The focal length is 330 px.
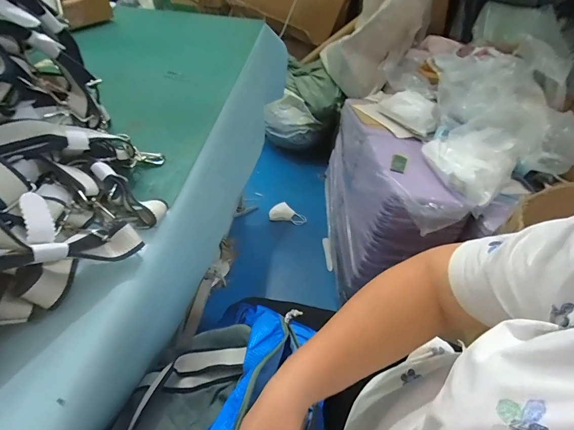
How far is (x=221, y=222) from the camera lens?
1.15 m

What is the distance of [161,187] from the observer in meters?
0.49

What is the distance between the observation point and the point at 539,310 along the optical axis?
0.25 meters

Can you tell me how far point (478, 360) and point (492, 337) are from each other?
31 millimetres

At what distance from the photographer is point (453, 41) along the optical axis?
1.41 metres

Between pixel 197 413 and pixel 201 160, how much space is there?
748 mm

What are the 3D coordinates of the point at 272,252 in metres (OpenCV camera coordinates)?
(-0.058, 0.152, 1.322)

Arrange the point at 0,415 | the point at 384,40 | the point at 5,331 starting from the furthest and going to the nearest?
the point at 384,40, the point at 5,331, the point at 0,415

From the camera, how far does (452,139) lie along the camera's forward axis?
95.5 centimetres

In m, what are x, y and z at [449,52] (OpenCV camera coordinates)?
(0.651, -0.651, 1.317)

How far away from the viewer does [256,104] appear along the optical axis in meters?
1.13

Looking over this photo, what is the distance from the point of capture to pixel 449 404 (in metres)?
0.24

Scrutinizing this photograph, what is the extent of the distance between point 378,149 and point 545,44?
0.48 meters

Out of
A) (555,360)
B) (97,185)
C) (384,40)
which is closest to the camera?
(555,360)

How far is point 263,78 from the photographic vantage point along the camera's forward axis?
1.13 metres

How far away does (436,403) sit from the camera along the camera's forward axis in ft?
0.84

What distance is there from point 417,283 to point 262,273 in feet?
3.13

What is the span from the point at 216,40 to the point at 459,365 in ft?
3.21

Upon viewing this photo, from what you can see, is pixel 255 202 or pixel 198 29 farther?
pixel 255 202

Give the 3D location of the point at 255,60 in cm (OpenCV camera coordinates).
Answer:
(-10.1, -49.8, 106.0)

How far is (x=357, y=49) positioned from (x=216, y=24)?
666 millimetres

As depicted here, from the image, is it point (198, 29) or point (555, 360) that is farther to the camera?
point (198, 29)

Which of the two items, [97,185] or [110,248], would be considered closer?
[110,248]
